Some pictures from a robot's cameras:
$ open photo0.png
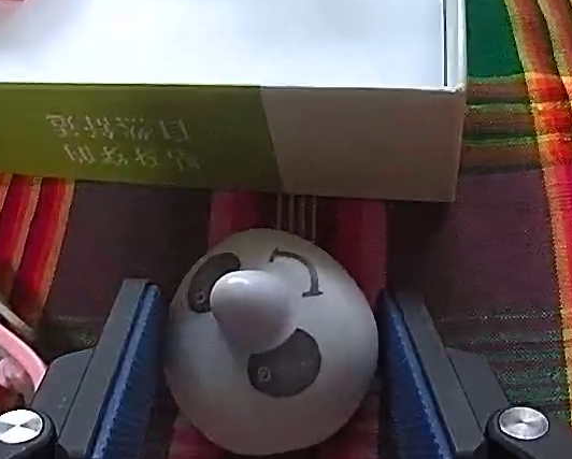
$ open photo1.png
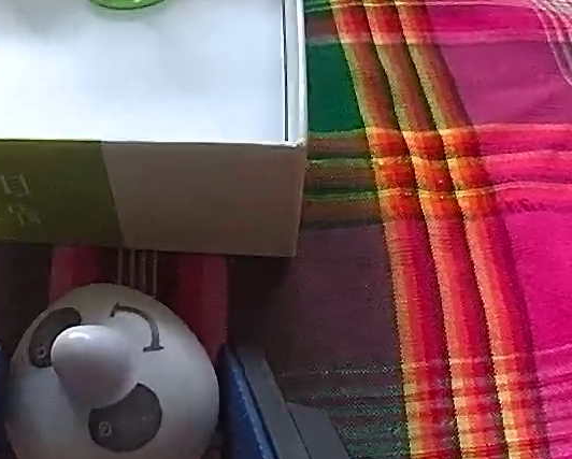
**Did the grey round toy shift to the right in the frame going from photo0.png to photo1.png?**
No.

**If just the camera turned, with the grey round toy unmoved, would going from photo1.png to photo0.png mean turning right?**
No.

